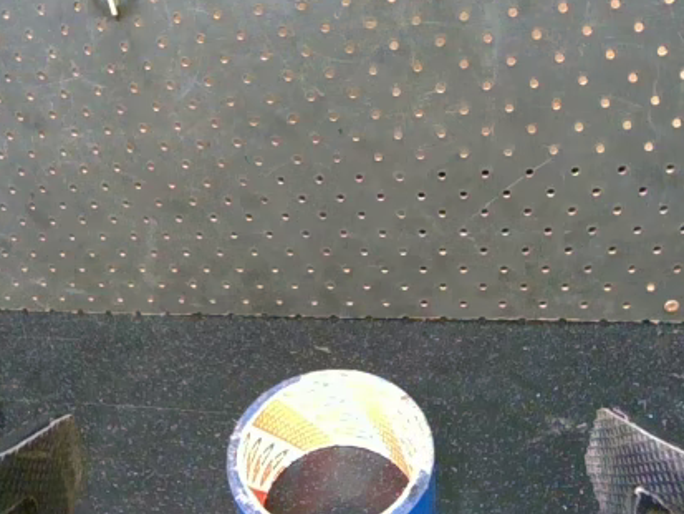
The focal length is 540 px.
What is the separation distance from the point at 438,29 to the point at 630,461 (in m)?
0.259

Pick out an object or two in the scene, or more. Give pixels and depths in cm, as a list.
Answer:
- tape roll (332,458): 28.4 cm

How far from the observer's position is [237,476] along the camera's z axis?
0.220m

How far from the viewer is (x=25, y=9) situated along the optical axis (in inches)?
13.22

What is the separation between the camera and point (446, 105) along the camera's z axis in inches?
12.21

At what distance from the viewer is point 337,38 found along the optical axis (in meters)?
0.305

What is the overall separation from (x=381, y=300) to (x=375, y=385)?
13.1cm

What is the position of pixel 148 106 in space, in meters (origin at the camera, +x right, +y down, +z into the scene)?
(-0.124, -0.096, 0.346)

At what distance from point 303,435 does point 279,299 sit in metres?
0.131

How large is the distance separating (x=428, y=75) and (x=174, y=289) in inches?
9.33

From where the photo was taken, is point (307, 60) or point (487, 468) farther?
point (307, 60)

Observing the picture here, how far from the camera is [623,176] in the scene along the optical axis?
31.0 cm

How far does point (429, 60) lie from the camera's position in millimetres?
301

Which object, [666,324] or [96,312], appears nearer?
[666,324]

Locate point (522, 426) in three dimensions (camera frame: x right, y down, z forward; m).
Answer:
(0.096, 0.090, 0.289)

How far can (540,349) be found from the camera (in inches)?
13.35

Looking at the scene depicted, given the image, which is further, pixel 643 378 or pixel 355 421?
pixel 643 378

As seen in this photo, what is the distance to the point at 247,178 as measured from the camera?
354mm
